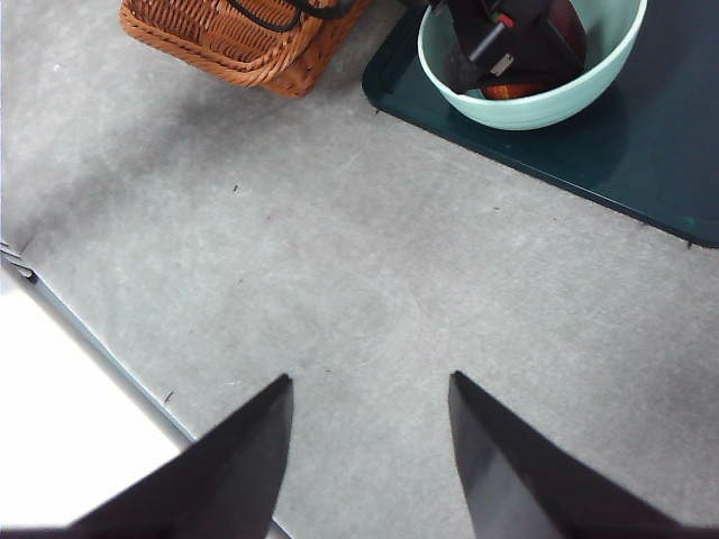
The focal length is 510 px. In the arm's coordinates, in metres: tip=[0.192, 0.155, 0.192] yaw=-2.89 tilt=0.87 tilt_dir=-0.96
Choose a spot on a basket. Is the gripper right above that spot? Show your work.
Basket: at (208, 34)
Where the gripper would land: (489, 448)
Gap right in the picture ≈ -0.205 m
Gap up in the picture ≈ 0.340 m
Picture right, in the arm's axes = (cos(yaw), sin(yaw)) = (cos(-2.89), sin(-2.89)) = (-0.969, -0.249)
Picture up, in the arm's axes = (-sin(yaw), cos(yaw)) = (0.249, -0.969)
Move = gap right × picture right + gap up × picture up = -0.205 × (-0.969, -0.249) + 0.340 × (0.249, -0.969) = (0.283, -0.278) m
Goal = tip + move = (0.192, 0.155) + (0.283, -0.278) = (0.475, -0.123) m
Distance to move = √(0.283² + (-0.278)²) = 0.397 m
Lined up (within 0.02 m)? 0.397 ≥ 0.02, so no
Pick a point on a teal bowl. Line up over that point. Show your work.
Teal bowl: at (612, 21)
Where the gripper would land: (489, 448)
Gap right in the picture ≈ 0.095 m
Gap up in the picture ≈ 0.222 m
Picture right, in the arm's axes = (cos(yaw), sin(yaw)) = (cos(-2.89), sin(-2.89)) = (-0.969, -0.249)
Picture up, in the arm's axes = (-sin(yaw), cos(yaw)) = (0.249, -0.969)
Move = gap right × picture right + gap up × picture up = 0.095 × (-0.969, -0.249) + 0.222 × (0.249, -0.969) = (-0.037, -0.239) m
Goal = tip + move = (0.192, 0.155) + (-0.037, -0.239) = (0.155, -0.084) m
Distance to move = √((-0.037)² + (-0.239)²) = 0.242 m
Already lined up (within 0.02 m)? 0.242 ≥ 0.02, so no
